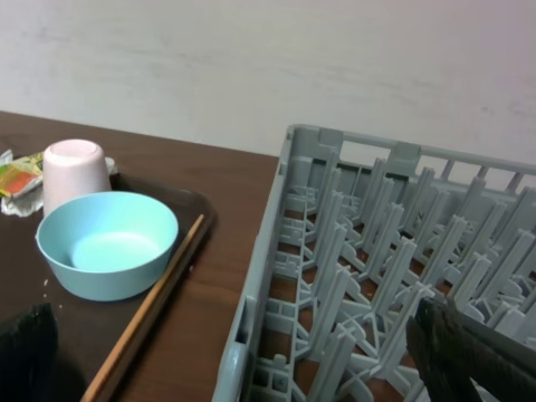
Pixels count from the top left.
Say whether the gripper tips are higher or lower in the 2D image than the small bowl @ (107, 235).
lower

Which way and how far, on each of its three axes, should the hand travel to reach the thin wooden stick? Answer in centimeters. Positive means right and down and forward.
[-8.3, 13.6, 10.0]

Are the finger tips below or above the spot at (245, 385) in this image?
above

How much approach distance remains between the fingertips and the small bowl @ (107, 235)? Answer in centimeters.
25.0

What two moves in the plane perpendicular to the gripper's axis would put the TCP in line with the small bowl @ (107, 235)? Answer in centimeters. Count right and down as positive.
[-12.4, 11.6]

